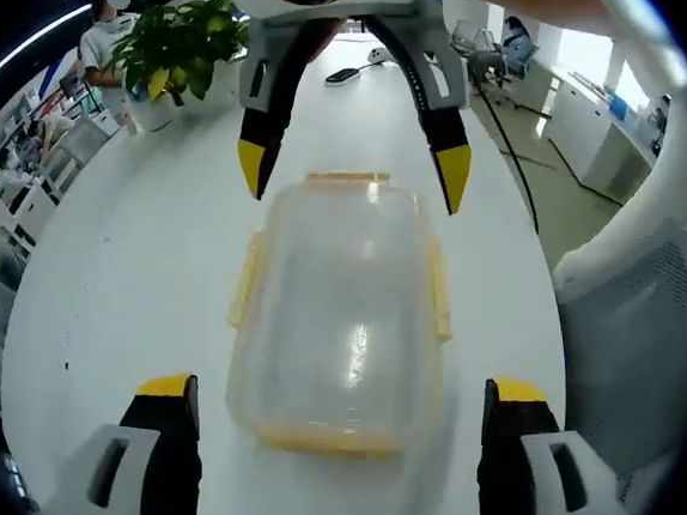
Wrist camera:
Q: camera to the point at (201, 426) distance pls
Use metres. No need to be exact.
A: 0.15 metres
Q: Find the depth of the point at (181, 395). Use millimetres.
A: 70 millimetres
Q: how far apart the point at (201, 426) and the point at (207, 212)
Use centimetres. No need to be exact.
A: 24 centimetres
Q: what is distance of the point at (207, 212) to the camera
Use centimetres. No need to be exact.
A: 28 centimetres
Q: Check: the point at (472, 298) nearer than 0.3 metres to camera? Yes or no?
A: Yes
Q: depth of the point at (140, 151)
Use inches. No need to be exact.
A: 17 inches
